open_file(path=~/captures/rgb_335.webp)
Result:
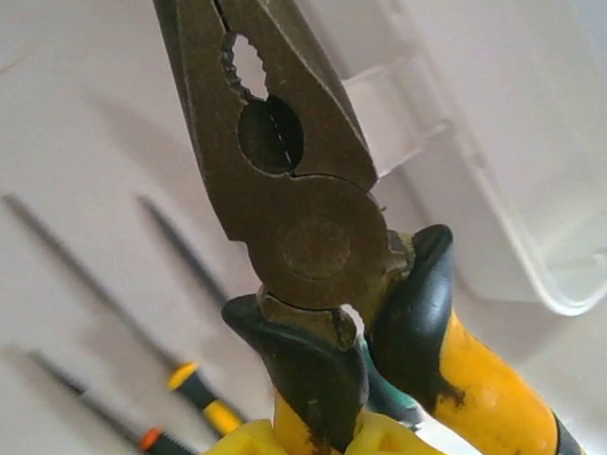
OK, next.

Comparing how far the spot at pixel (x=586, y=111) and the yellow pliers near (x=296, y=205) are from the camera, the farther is the spot at pixel (x=586, y=111).
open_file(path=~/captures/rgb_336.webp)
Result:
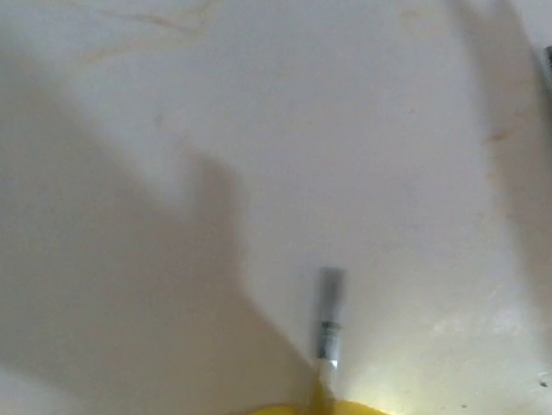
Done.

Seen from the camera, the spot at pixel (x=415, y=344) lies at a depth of 8.3 cm.
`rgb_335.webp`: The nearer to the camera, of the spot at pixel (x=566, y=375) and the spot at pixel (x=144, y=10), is the spot at pixel (x=144, y=10).
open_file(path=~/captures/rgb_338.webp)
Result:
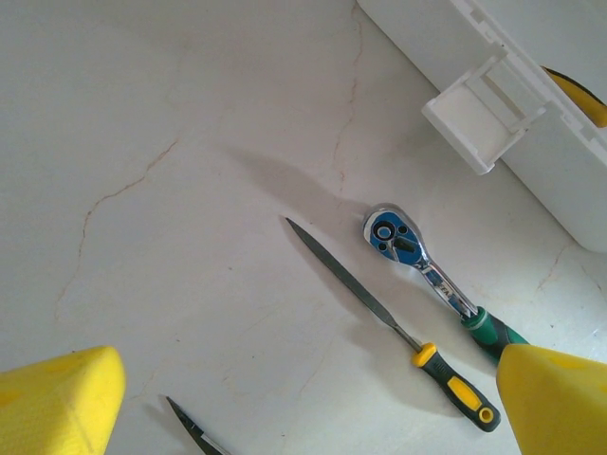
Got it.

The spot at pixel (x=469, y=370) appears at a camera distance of 23.1 cm.
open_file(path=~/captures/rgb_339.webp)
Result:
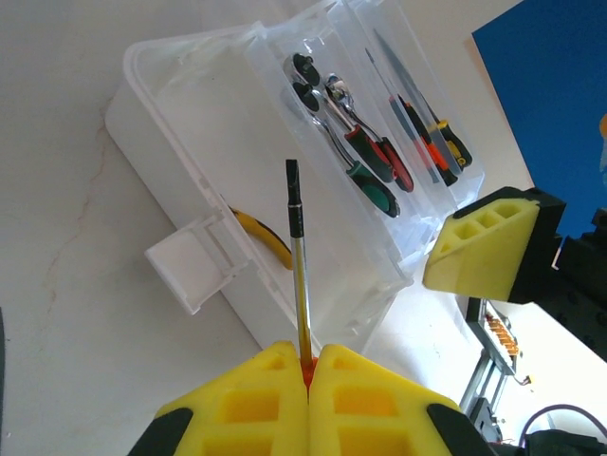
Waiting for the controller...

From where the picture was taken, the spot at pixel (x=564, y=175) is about 58.3 cm away.
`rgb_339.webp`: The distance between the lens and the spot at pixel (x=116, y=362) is 23.2 cm.
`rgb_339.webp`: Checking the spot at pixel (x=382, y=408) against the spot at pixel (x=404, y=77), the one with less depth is the spot at pixel (x=382, y=408).
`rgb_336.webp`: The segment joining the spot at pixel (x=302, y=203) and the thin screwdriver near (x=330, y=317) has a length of 2.0 cm.
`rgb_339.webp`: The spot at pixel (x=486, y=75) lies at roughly 60.1 cm from the camera.
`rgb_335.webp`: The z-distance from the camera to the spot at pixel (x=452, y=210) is 28.6 cm.
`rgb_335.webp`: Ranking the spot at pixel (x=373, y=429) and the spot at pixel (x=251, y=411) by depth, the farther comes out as the spot at pixel (x=251, y=411).
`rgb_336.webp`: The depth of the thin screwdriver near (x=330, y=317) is 8.2 cm.
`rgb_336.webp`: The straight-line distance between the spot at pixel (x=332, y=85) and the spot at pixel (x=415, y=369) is 5.0 cm.
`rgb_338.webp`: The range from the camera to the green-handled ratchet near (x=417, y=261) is 22.2 cm.
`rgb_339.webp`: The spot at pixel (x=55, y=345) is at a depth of 21.3 cm.
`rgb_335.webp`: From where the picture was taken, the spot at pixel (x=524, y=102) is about 34.9 cm away.
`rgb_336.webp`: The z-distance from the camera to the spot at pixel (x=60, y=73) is 7.1 cm.
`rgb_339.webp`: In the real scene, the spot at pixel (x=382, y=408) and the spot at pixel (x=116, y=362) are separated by 21.5 cm, point to point.
